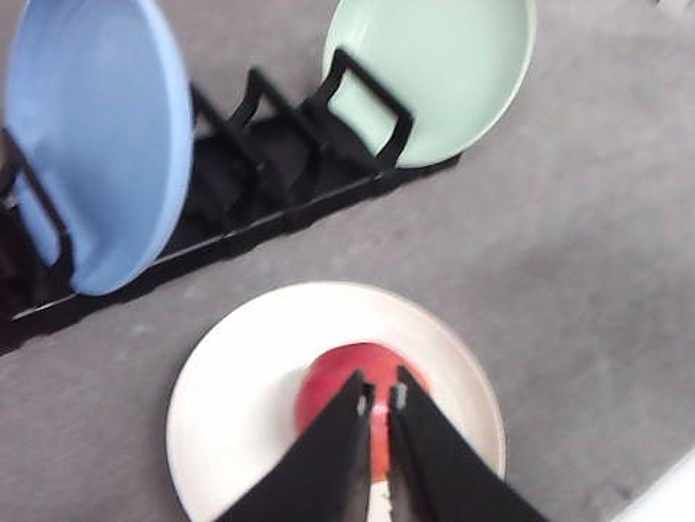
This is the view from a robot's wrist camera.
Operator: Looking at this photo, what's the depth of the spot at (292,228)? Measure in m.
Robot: That's 0.518 meters.
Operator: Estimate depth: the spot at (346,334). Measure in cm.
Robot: 46.4 centimeters from the camera.
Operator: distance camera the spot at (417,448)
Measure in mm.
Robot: Estimated at 94 millimeters.
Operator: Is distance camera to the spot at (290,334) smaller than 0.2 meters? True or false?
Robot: False
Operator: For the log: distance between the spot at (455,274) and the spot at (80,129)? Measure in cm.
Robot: That's roughly 29.6 centimeters.
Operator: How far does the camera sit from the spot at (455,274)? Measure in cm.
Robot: Close to 53.0 centimeters.
